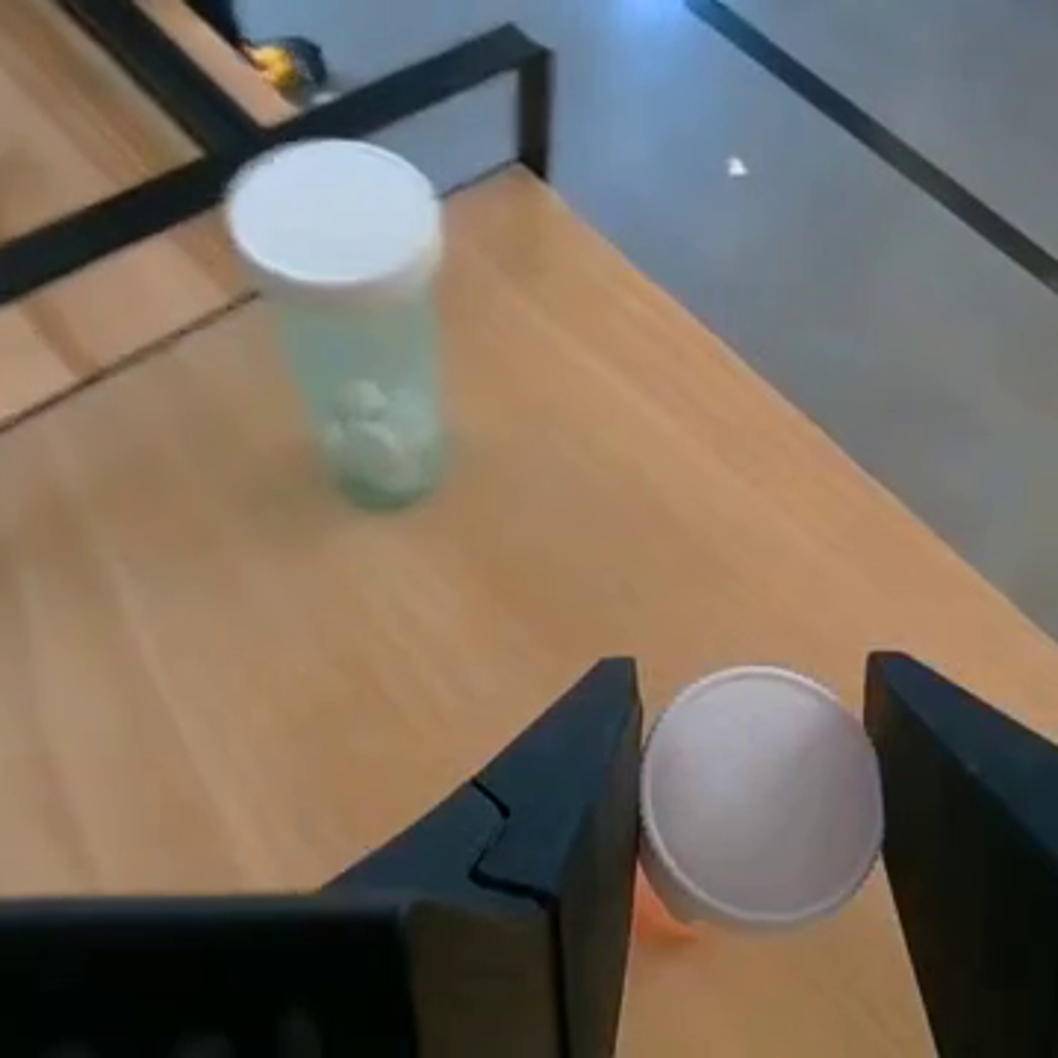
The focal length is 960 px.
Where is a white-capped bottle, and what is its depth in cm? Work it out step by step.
Position in the image: (747, 797)
Endpoints: (761, 667), (761, 929)
Span in pixels = 929 - 667 = 262 px
Physical span ≈ 2.4 cm
Distance from the camera = focal length * physical span / span in pixels = 960 * 2.4 / 262 = 8.8 cm
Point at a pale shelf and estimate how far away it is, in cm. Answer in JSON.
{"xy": [151, 617], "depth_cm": 15.8}
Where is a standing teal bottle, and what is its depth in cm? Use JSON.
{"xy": [361, 325], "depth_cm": 12.9}
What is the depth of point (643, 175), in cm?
165.4
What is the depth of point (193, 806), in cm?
14.4
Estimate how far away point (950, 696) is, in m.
0.09
